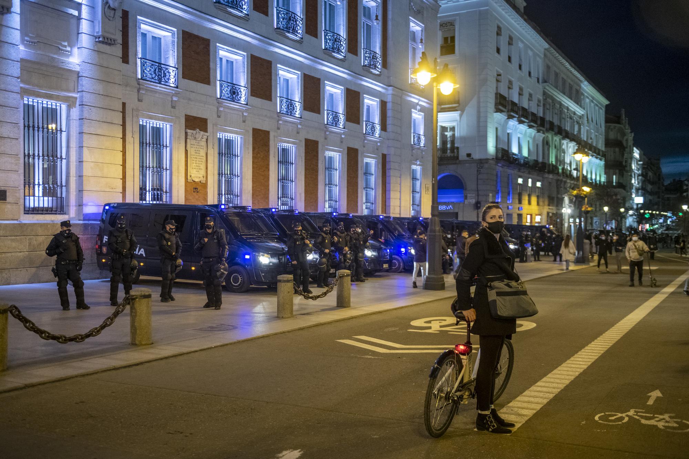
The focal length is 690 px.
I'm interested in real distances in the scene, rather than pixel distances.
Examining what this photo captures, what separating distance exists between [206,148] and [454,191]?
99.6ft

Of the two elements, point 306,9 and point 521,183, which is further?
point 521,183

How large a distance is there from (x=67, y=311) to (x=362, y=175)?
2235 centimetres

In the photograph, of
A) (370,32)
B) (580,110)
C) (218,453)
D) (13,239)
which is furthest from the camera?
(580,110)

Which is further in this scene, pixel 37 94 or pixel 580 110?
pixel 580 110

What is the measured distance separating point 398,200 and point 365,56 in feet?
25.1

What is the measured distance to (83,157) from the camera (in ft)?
66.8

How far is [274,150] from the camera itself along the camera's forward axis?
28422 mm

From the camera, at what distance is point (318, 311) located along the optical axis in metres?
13.8

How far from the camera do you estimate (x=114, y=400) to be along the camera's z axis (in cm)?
686

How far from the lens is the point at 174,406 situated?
21.8 ft

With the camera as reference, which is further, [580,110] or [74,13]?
[580,110]

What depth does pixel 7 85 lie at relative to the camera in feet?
59.7

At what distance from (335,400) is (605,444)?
256 cm

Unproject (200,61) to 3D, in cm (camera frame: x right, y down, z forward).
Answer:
(-519, -606, 2484)

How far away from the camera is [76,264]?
13430 millimetres

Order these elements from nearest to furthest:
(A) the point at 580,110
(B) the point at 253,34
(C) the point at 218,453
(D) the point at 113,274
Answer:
(C) the point at 218,453 → (D) the point at 113,274 → (B) the point at 253,34 → (A) the point at 580,110

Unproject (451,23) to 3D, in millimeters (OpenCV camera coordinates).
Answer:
(8021, -15537, 51781)

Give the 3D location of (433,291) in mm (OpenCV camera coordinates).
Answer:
(2427, 1679, 18688)

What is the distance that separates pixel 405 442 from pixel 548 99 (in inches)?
2558

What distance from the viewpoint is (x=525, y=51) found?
59594mm

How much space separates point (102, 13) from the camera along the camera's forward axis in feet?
67.7

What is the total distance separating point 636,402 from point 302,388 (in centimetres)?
337
